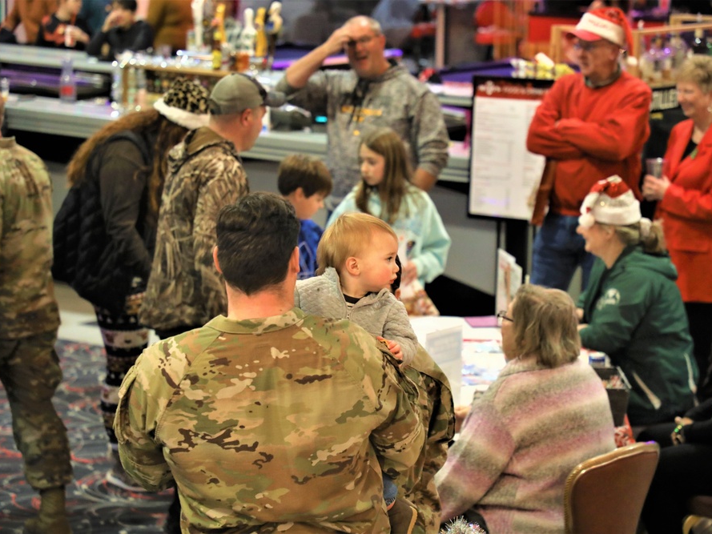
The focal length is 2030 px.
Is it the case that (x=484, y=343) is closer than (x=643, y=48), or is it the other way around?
(x=484, y=343)

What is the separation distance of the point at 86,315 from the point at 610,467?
787 centimetres

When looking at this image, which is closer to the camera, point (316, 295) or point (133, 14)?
point (316, 295)

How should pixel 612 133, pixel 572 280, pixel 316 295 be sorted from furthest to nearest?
pixel 572 280
pixel 612 133
pixel 316 295

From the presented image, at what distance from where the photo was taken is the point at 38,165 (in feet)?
22.6

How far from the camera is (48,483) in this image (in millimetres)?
6996

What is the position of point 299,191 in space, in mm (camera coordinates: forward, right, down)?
(7497, -207, -278)

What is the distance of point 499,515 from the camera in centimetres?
542

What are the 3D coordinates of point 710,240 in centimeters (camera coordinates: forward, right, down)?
(904, 158, -12)

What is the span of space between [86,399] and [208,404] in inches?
256

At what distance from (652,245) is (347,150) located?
7.66 feet

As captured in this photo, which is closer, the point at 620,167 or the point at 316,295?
the point at 316,295

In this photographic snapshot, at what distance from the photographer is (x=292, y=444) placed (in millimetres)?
3516

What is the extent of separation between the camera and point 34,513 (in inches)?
299

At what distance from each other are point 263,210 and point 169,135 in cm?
374

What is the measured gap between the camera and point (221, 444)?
3.50 meters

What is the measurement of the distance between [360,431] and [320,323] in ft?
0.68

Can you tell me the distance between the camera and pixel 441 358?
6175 millimetres

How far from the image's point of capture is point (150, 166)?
289 inches

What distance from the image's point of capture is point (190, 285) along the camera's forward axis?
255 inches

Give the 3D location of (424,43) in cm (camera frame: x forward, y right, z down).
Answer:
(1928, 65, -212)

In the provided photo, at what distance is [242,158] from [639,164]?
10.7ft

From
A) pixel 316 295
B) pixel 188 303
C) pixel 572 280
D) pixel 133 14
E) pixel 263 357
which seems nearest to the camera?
pixel 263 357
